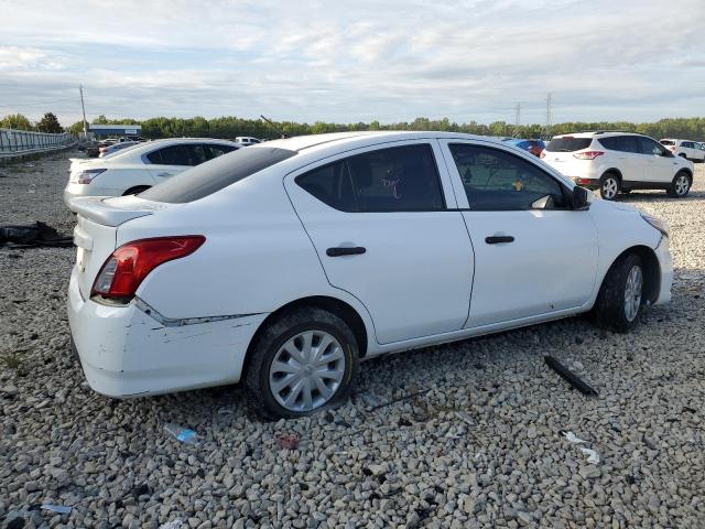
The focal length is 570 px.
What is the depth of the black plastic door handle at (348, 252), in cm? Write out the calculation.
Opposite edges: (326, 252), (366, 249)
Physical span ≈ 23.5 cm
Span in pixels = √((366 − 326)² + (252 − 249)²) = 40 px
Depth = focal length × physical span / span in pixels = 570 × 23.5 / 40 = 334.9 cm
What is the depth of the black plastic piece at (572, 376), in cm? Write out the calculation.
Opposite edges: (544, 355), (594, 396)
Physical span ≈ 45.3 cm
Span in pixels = √((594 − 544)² + (396 − 355)²) = 65 px
Depth = focal length × physical span / span in pixels = 570 × 45.3 / 65 = 397.2 cm
